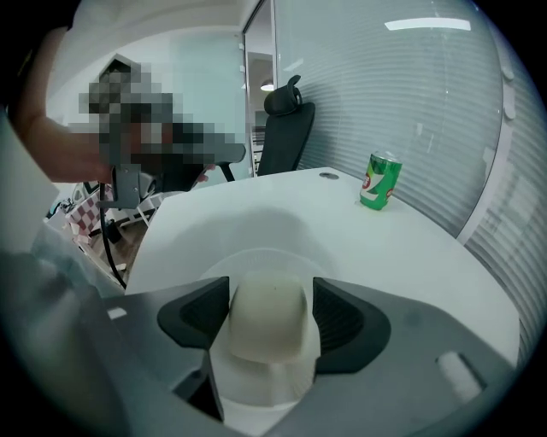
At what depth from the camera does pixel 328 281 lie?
0.074m

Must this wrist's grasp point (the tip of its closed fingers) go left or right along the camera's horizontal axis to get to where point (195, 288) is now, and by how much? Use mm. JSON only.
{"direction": "left", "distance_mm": 37}

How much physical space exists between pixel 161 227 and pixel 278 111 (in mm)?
739

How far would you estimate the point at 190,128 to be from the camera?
9.2 cm

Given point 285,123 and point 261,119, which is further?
point 261,119

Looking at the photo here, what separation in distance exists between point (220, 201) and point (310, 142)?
615 millimetres

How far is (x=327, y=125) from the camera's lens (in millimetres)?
500

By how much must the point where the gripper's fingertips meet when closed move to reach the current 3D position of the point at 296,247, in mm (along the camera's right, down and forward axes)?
(39, -10, 68)

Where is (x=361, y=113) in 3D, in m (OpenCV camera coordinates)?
(0.323, -0.376, 0.336)

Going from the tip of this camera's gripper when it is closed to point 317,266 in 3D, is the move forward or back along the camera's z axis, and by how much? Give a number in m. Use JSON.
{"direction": "forward", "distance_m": 0.039}

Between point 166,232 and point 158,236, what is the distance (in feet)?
0.055

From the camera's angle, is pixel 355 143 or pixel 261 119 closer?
pixel 355 143

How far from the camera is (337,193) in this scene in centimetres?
30.4

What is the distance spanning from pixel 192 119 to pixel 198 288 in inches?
76.60

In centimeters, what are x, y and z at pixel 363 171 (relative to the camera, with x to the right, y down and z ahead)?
(35.0, -17.1, 42.2)

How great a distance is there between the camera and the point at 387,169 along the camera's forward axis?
180 mm

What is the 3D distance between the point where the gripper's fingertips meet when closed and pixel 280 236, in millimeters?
89

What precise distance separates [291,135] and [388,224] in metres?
0.532

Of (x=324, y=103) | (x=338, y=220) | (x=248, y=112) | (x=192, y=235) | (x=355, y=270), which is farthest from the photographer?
(x=248, y=112)

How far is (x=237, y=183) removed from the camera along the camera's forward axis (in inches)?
14.27

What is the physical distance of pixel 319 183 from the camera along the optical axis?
1.154ft

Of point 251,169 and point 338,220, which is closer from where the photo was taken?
point 338,220

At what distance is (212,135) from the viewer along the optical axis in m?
0.106

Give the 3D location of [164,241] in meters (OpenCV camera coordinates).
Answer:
(-0.187, 0.045, 0.182)

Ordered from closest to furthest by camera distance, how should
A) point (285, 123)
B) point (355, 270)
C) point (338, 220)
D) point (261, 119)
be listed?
point (355, 270)
point (338, 220)
point (285, 123)
point (261, 119)

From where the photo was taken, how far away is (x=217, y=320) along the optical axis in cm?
6.6

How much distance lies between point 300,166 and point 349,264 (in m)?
0.758
